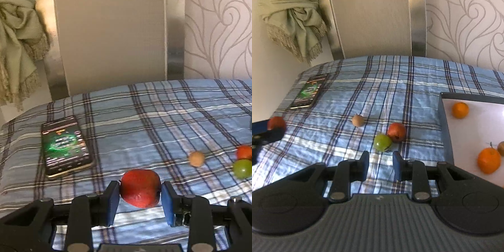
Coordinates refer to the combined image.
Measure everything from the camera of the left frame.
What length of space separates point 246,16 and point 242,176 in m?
0.628

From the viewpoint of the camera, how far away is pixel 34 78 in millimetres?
477

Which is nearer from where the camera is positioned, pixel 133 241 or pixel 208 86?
pixel 133 241

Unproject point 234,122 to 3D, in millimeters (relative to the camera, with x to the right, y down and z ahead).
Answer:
(218, -9, 385)

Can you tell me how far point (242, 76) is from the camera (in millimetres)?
712

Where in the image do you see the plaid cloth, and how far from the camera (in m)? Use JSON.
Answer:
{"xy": [169, 107], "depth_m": 0.452}

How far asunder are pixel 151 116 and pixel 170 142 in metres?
0.092

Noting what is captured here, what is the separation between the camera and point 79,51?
542mm

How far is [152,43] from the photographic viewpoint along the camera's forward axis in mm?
560

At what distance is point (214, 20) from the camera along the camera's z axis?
0.589 meters

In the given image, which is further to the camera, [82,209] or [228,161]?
[228,161]

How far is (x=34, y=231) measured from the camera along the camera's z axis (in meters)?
0.066

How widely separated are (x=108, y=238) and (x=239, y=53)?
74.1 cm

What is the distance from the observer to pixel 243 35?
0.624m

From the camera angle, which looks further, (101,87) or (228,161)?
(101,87)

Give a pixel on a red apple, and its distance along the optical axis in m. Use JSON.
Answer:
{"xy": [139, 192], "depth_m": 0.142}

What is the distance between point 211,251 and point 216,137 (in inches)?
12.76

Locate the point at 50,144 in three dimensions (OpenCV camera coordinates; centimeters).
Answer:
(-13.4, 3.2, 35.7)

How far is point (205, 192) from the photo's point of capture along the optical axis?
0.821ft
